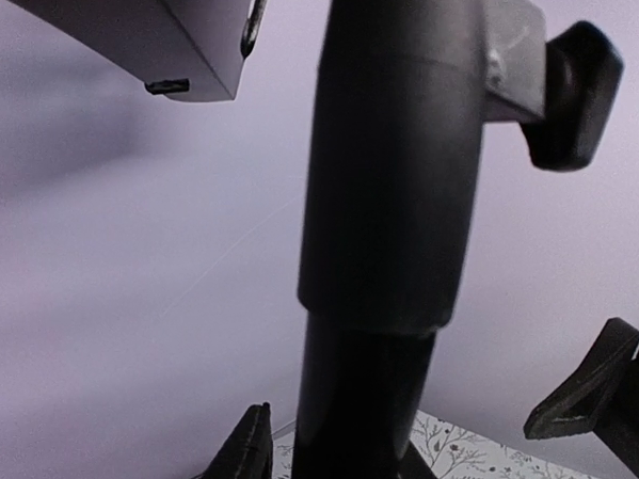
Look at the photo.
1. How far into the scene is the spot at [47, 398], counting from the camera?
A: 9.6 inches
B: 16.0 inches
A: 9.6 inches
2. Is the camera closer to the spot at [189, 419] than to the spot at [467, 332]?
A: Yes
B: No
A: Yes
3. I'm trying to figure out if the spot at [80, 246] or the spot at [204, 114] is closer to the camera. Which?
A: the spot at [80, 246]
B: the spot at [204, 114]
A: the spot at [80, 246]
4. What distance separates the spot at [189, 419] from the spot at [241, 117]?
A: 13.9 inches
B: 26.5 inches
A: 13.9 inches
5. Depth reading at the spot at [241, 117]?
A: 3.2 inches
B: 14.1 inches
C: 6.8 inches
B: 14.1 inches
6. Say how far the spot at [80, 246] is from the spot at [47, 398].
A: 5.8 inches
B: 8.7 inches
C: 19.5 inches
D: 13.0 inches
A: 5.8 inches
7. Work out how far the spot at [550, 257] is from the camera's viewpoint.
A: 18.8 inches
B: 5.3 inches
C: 10.0 inches
A: 18.8 inches
